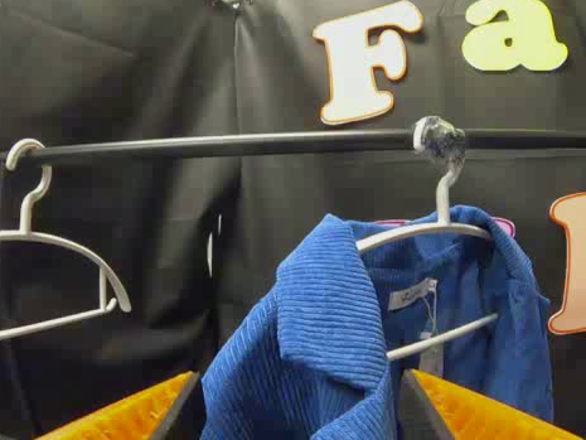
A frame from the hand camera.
Relative to the camera, is the blue corduroy shirt at x=316, y=415 nearer than the black horizontal rail at x=253, y=145?
A) No
B) Yes
Answer: B
Q: distance between the black horizontal rail at x=253, y=145 and the blue corduroy shirt at x=316, y=415?
A) 20.8 cm
B) 44.4 cm
C) 94.9 cm
D) 202.8 cm
Answer: A
Where along the depth axis is the spot at x=376, y=380, counting from the camera?
A) 71.7 cm
B) 33.5 cm
C) 15.7 cm
Answer: C
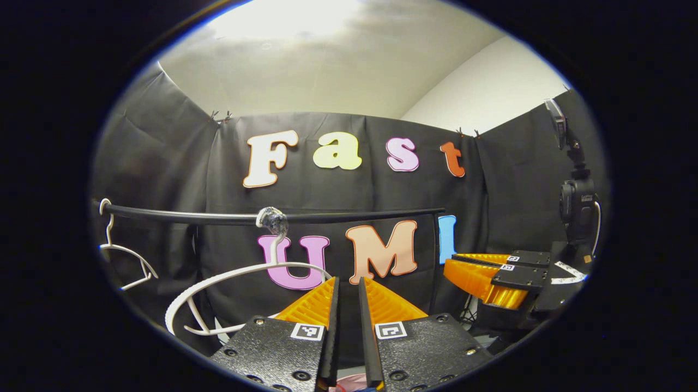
Relative to the camera, is the spot at x=305, y=130 nearer than the black rail at x=354, y=215?
A) Yes
B) No
Answer: B
Q: distance between the spot at x=305, y=130 and the spot at x=452, y=302?
A) 32.4 cm
B) 130.1 cm
C) 64.9 cm
Answer: B
Where along the depth axis is the spot at x=267, y=311, counting from the camera?
A) 52.1 cm
B) 107.8 cm
Answer: A
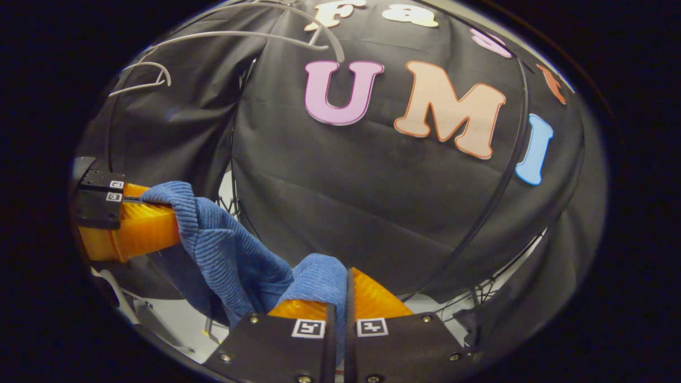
Q: distance between the spot at x=312, y=201 and the spot at x=411, y=185?
A) 24.6 cm
B) 37.6 cm
Answer: B
Where along the depth axis is the spot at x=332, y=70, counting from the camera?
A) 22.4 cm
B) 5.0 cm
C) 47.7 cm
D) 10.6 cm
Answer: C
